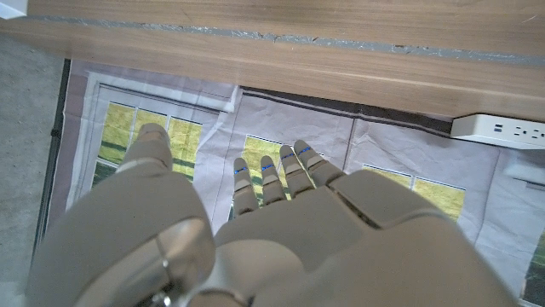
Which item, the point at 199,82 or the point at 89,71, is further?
the point at 89,71

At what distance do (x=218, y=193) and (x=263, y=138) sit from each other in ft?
0.672

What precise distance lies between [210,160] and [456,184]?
0.644 m

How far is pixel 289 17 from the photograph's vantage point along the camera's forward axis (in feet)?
0.799

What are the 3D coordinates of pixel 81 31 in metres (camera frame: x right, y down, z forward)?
(-0.426, -0.264, 0.436)

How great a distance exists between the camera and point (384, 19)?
0.213m

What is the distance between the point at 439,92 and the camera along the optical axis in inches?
14.00

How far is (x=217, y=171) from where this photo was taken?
582 mm

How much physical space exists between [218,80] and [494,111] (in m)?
0.648

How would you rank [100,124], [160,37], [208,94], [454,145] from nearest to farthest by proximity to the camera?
[160,37] < [454,145] < [208,94] < [100,124]

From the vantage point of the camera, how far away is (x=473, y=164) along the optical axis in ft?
1.486

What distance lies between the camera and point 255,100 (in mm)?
574

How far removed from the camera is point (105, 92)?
68.2 centimetres

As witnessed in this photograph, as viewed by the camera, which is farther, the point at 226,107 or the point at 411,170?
the point at 226,107

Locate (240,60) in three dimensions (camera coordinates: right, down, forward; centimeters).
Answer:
(-5.9, -19.0, 40.7)

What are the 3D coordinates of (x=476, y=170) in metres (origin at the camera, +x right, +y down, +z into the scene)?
(0.492, 0.028, 0.451)

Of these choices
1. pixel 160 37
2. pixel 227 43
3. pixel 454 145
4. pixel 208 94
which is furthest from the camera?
pixel 208 94

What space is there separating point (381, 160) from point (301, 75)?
0.288m

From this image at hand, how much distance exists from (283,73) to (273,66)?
0.034m

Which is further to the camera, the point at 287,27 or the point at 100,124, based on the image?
the point at 100,124

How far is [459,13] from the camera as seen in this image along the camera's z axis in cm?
18.6

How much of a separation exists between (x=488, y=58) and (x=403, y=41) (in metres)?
0.106

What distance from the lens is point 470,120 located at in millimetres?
419
